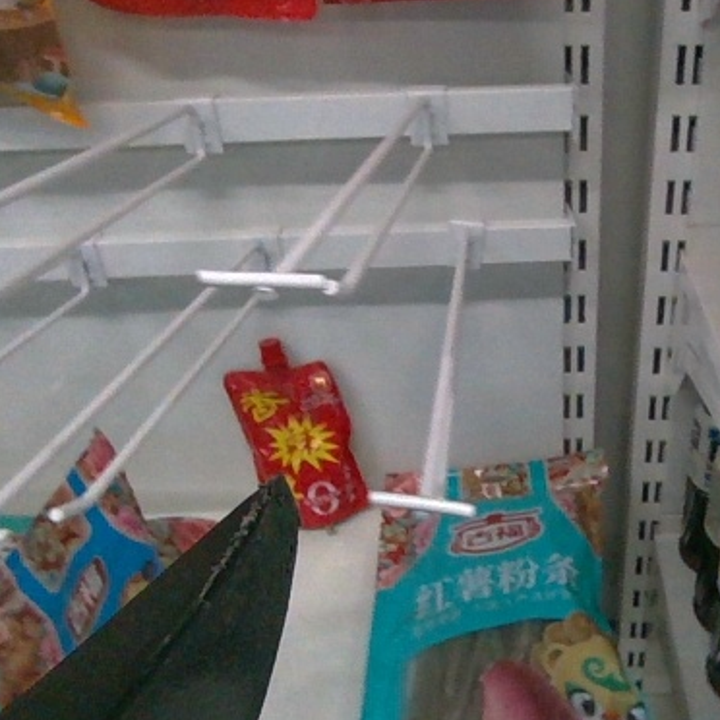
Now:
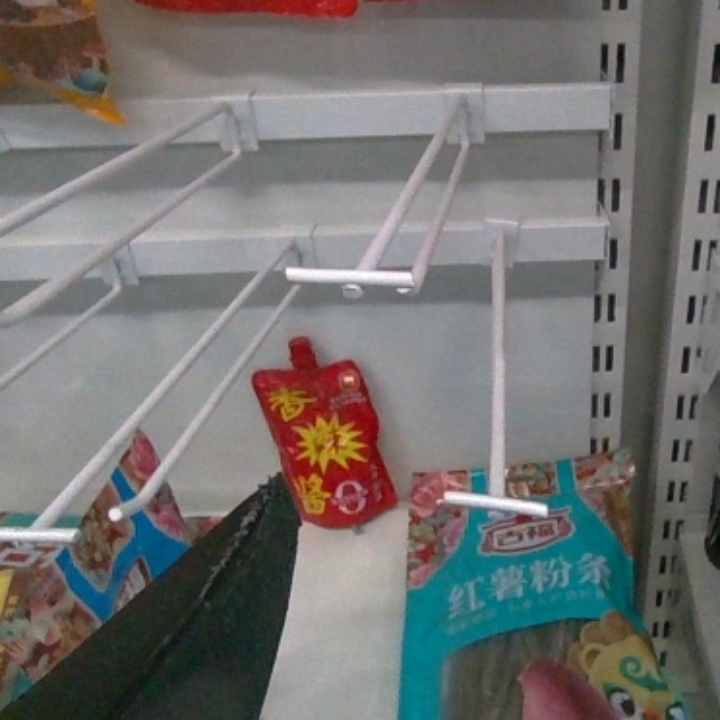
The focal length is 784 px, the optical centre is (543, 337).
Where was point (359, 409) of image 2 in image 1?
[331, 410]
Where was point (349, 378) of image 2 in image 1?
[320, 379]
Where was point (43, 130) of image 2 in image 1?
[8, 133]
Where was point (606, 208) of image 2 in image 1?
[574, 209]
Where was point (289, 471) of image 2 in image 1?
[262, 472]
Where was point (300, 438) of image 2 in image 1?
[273, 439]
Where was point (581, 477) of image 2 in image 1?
[554, 477]
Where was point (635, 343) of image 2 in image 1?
[607, 344]
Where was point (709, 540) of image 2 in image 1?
[683, 541]
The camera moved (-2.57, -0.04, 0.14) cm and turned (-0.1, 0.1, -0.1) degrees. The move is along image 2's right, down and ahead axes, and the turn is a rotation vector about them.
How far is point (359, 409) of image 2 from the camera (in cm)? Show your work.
Same point in image 1: (331, 410)
Lens distortion: small
Without the rotation = (331, 410) rotated by (0.1, -0.1, 0.1) degrees = (329, 408)
Disparity in x = 329 - 359 = -30 px
Pixels from centre = 329 - 543 = -214 px
Depth = (focal length * move right - pixels from centre * move ahead) / disparity = (784 * (-2.57) - (-214) * 0.14) / (-30) = (-2014.88 - (-29.96)) / (-30) = -1984.92 / (-30) = 66.2 cm
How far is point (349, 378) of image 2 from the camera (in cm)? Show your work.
Same point in image 1: (320, 379)
Lens distortion: small
Without the rotation = (320, 379) rotated by (0.1, -0.1, 0.1) degrees = (318, 377)
Disparity in x = 318 - 349 = -31 px
Pixels from centre = 318 - 543 = -225 px
Depth = (focal length * move right - pixels from centre * move ahead) / disparity = (784 * (-2.57) - (-225) * 0.14) / (-31) = (-2014.88 - (-31.5)) / (-31) = -1983.38 / (-31) = 64.0 cm
